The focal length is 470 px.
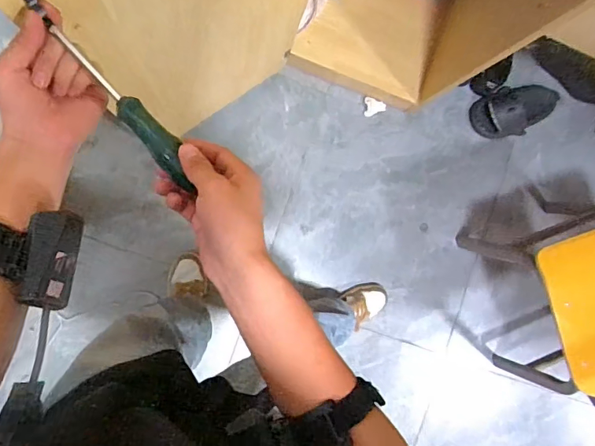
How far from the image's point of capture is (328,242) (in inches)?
51.55

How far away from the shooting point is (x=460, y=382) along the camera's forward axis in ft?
4.494

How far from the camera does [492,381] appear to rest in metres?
1.370

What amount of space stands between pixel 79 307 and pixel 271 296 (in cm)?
101.4

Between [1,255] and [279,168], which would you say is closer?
[1,255]

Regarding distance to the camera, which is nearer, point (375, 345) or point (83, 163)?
point (83, 163)

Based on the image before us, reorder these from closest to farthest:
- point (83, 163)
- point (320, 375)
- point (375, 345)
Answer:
1. point (320, 375)
2. point (83, 163)
3. point (375, 345)

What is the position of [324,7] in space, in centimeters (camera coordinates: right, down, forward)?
(7.2, -56.1, 122.2)

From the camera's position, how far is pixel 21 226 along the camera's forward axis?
0.371m

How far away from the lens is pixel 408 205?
1.350 metres

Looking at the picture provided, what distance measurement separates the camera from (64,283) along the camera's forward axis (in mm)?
355

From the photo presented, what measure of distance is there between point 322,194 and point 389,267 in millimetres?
283

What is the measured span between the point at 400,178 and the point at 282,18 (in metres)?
0.639

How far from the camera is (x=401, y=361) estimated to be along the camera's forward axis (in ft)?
4.400

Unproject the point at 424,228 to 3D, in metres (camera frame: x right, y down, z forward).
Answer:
(0.369, 0.016, 1.357)

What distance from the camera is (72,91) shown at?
434 millimetres

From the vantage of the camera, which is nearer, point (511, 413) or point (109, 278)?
point (109, 278)

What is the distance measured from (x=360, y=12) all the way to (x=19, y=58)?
39.42 inches

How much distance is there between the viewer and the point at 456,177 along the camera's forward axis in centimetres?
137.6

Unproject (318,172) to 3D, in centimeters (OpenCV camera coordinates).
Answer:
(6.0, -14.2, 132.9)

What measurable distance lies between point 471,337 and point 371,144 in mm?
632

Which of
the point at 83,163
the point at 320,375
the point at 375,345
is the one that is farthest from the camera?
the point at 375,345

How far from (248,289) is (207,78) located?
0.617 m
